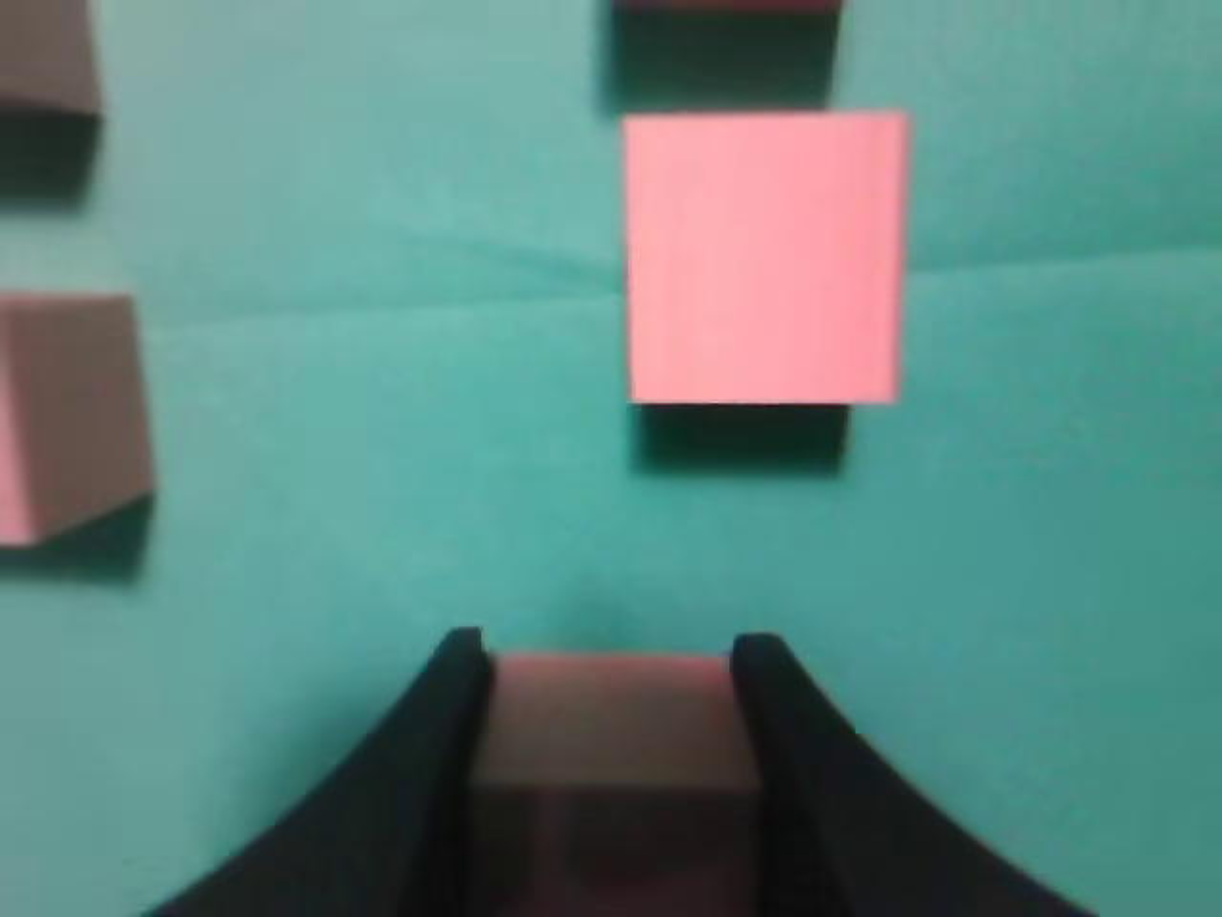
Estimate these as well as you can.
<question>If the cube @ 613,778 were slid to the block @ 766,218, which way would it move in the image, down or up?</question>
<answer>up</answer>
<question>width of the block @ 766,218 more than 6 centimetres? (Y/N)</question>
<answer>N</answer>
